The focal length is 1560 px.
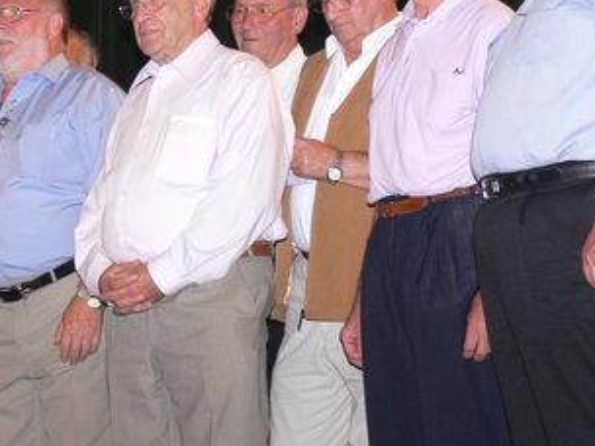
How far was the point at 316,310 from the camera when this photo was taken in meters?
3.68

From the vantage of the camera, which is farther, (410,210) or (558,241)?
(410,210)

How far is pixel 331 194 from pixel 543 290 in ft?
3.62

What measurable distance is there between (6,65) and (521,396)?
1.97m

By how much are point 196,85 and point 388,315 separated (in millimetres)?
826

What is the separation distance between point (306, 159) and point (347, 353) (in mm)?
483

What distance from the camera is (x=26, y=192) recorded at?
3962 millimetres

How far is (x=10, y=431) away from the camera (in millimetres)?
3961

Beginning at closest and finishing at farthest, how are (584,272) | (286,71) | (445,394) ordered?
(584,272) → (445,394) → (286,71)

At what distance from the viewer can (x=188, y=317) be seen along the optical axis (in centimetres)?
359

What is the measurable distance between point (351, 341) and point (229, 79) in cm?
69

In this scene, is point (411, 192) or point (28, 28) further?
point (28, 28)

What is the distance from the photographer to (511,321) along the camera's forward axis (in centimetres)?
275

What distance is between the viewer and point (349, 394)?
3.74 meters

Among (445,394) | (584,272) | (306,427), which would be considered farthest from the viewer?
(306,427)

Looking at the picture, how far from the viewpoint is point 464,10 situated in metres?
3.39

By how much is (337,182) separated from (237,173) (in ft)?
0.83

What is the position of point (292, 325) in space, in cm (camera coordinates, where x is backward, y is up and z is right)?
(-382, -25, -1)

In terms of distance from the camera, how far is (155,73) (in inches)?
152

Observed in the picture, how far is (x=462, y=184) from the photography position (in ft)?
10.6

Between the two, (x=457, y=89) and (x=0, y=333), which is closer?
(x=457, y=89)

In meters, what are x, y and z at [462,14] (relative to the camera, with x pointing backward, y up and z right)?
(-3.38, 0.45, 0.36)

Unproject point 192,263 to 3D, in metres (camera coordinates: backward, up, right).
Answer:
(-3.54, -0.09, -0.24)
